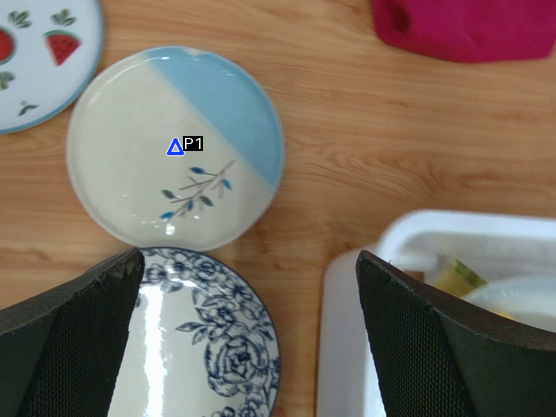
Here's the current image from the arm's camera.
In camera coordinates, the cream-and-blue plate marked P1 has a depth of 37.6 cm.
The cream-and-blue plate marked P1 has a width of 20.9 cm.
